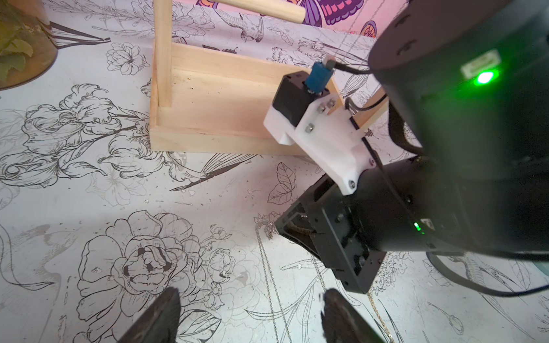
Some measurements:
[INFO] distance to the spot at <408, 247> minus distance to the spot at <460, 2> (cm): 6
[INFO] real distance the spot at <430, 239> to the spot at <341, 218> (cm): 5
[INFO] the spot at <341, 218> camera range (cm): 15
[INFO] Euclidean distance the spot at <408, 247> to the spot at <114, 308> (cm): 23
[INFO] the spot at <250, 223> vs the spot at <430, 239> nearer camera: spot at <430, 239>
